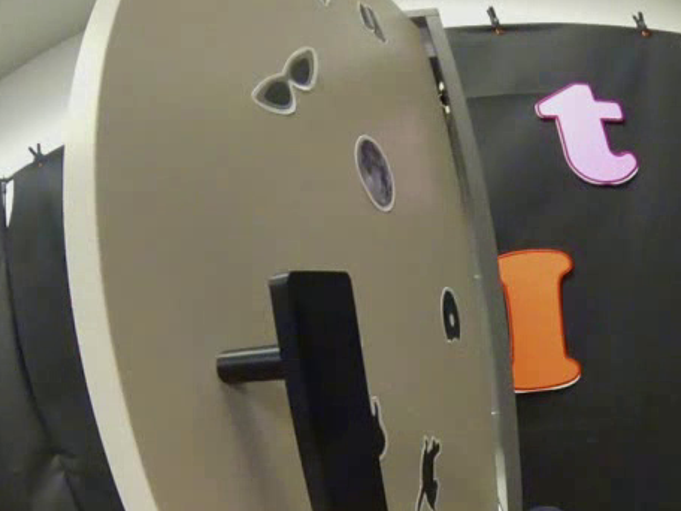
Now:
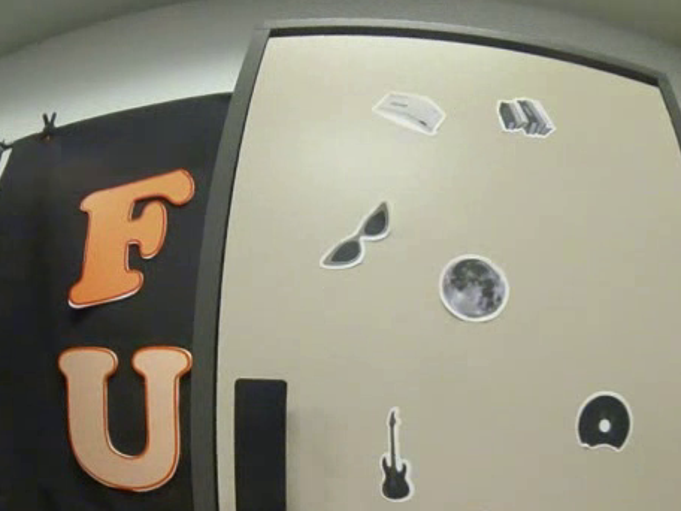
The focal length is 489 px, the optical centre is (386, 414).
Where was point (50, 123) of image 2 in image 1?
[37, 153]
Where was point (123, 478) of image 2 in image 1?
hidden
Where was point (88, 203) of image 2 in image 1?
hidden
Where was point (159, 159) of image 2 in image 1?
hidden
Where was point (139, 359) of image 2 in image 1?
hidden
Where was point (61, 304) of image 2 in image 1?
hidden
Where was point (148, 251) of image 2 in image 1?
hidden
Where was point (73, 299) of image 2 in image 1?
hidden
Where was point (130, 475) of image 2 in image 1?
hidden
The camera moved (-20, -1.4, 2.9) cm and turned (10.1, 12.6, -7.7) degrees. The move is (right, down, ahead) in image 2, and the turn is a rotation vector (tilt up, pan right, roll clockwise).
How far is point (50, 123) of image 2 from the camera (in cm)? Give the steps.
Match in image 1: (37, 153)
Lens distortion: too large to triangulate
Estimated depth ≈ 80.1 cm
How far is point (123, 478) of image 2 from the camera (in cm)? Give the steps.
Match in image 1: hidden, so can't triangulate
Estimated depth ≈ 84.2 cm
